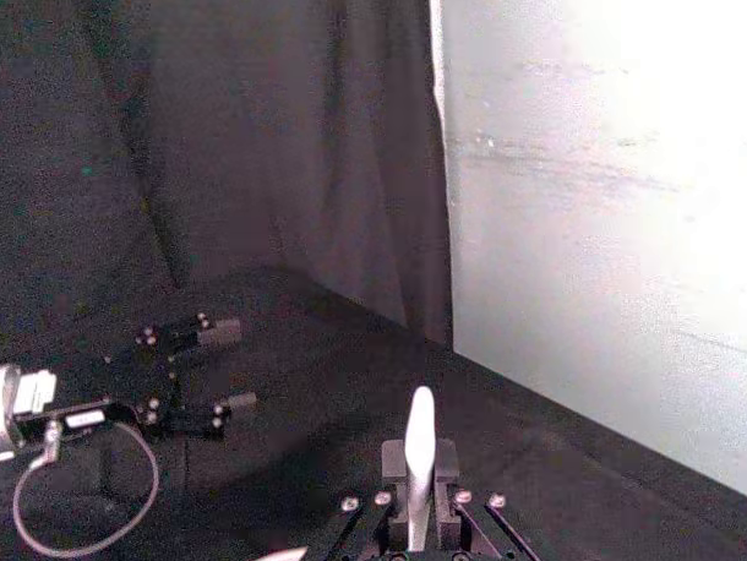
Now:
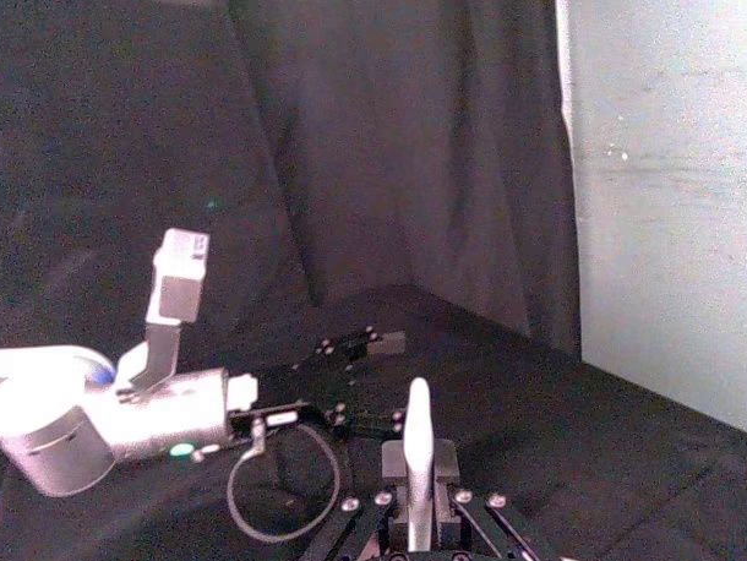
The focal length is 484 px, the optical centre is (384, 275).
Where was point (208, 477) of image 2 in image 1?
[13, 485]
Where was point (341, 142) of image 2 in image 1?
[202, 112]
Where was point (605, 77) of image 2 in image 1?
[474, 64]
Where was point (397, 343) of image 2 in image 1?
[231, 331]
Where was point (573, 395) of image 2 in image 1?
[422, 378]
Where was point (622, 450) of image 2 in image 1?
[458, 431]
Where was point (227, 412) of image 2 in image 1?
[12, 415]
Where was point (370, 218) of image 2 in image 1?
[238, 195]
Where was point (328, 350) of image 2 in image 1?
[150, 341]
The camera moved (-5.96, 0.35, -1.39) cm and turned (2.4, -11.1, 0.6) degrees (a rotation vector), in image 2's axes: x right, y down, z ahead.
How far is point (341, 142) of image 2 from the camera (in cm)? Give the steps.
Match in image 1: (202, 112)
Lens distortion: small
Corrected for the turn = (202, 112) rotated by (-2.4, 11.1, -0.6) degrees = (303, 143)
Disparity in x = 303 − 341 = -38 px
Pixels from centre = 303 − 384 = -81 px
Depth = (focal length × move right − pixels from centre × move ahead) ÷ disparity = (484 × (-5.96) − (-81) × (-1.39)) ÷ (-38) = (-2884.64 − 112.59) ÷ (-38) = -2997.23 ÷ (-38) = 78.9 cm
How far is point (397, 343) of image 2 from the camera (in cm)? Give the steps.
Match in image 1: (231, 331)
Lens distortion: small
Corrected for the turn = (231, 331) rotated by (-2.4, 11.1, -0.6) degrees = (329, 350)
Disparity in x = 329 − 397 = -68 px
Pixels from centre = 329 − 384 = -55 px
Depth = (focal length × move right − pixels from centre × move ahead) ÷ disparity = (484 × (-5.96) − (-55) × (-1.39)) ÷ (-68) = (-2884.64 − 76.45) ÷ (-68) = -2961.09 ÷ (-68) = 43.5 cm
